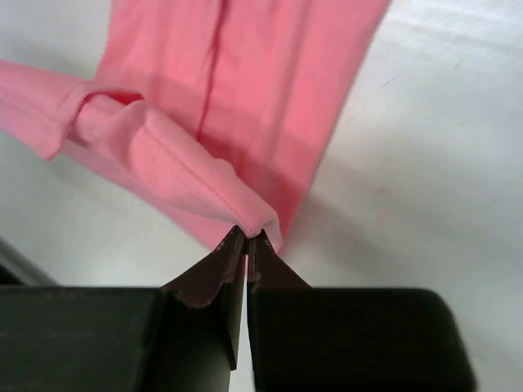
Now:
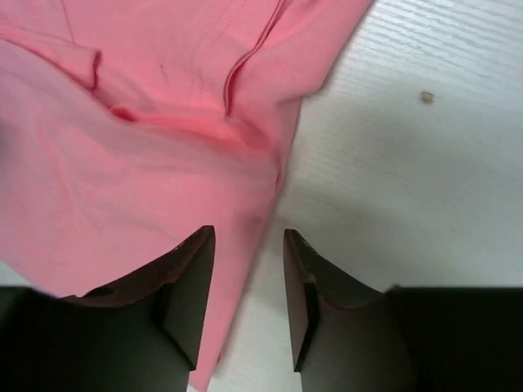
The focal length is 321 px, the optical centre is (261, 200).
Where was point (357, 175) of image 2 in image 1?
out of view
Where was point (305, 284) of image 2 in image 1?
on the gripper
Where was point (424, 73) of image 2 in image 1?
out of view
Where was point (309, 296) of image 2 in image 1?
on the gripper
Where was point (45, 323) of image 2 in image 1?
on the gripper
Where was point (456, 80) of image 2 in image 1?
out of view
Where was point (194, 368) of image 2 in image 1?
on the gripper
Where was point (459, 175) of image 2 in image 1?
out of view
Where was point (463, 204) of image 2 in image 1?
out of view
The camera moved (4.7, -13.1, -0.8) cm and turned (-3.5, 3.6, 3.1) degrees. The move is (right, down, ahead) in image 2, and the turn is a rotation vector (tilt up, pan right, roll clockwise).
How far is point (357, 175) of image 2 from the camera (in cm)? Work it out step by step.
Match in image 1: out of view, so can't triangulate
Estimated depth: about 17.0 cm
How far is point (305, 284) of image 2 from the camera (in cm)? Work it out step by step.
Match in image 1: it moves with the camera, so can't triangulate
Estimated depth: about 8.3 cm
